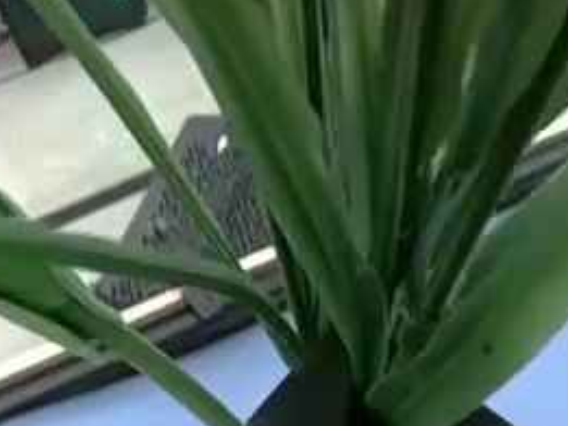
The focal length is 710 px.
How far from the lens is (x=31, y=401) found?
13.02 inches

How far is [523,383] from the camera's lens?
0.30 m

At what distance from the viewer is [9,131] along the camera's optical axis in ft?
7.71

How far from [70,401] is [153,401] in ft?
0.14

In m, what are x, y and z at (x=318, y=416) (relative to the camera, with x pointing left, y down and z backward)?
(-0.004, 0.022, -0.076)

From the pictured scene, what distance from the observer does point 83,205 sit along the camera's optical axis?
1964 millimetres

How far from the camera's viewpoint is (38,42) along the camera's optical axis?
2.65 metres

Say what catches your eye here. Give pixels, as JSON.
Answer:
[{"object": "bundled green stems", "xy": [360, 303]}]

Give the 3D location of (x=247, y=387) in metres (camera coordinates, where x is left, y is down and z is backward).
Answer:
(0.017, 0.082, -0.325)

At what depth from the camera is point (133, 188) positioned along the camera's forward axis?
6.484 ft

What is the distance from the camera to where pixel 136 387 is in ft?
1.10

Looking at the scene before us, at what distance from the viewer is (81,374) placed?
1.102 ft

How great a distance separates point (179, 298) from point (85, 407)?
0.222ft
